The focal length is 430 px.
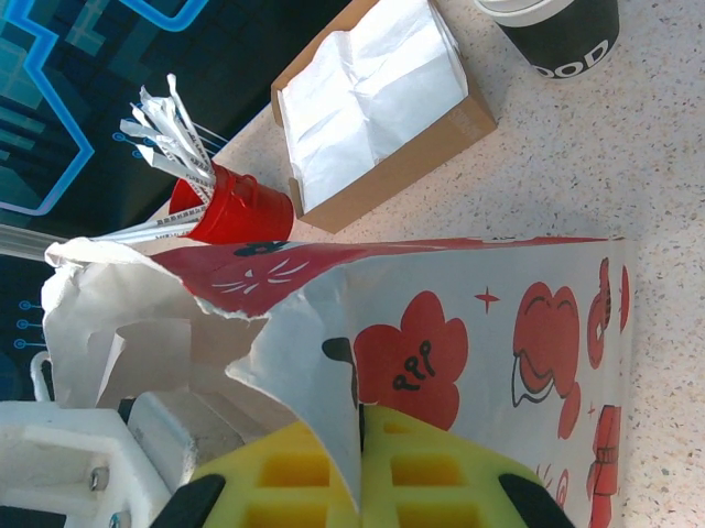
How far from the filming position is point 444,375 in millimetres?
116

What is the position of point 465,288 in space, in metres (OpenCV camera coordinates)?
(0.032, 0.006, 0.124)

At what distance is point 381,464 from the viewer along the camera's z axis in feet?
0.217

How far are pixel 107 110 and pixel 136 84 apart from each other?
6.7cm

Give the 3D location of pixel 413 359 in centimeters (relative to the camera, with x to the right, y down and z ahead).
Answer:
(1.5, 2.2, 10.7)

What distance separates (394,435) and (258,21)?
23.52 inches

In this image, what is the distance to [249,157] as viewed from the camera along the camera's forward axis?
64.0 centimetres

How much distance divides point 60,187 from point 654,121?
83.8cm

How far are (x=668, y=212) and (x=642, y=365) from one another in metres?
0.105

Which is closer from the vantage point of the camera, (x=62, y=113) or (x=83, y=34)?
(x=83, y=34)

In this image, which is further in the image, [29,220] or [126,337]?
[29,220]

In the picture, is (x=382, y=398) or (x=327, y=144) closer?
(x=382, y=398)

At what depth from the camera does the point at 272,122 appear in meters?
0.618

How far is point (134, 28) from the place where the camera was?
0.523 metres

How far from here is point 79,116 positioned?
2.025 feet

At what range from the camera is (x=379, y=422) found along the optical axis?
8.0 cm

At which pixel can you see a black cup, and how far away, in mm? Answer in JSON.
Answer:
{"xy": [556, 33], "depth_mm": 290}

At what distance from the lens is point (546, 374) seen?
167 mm
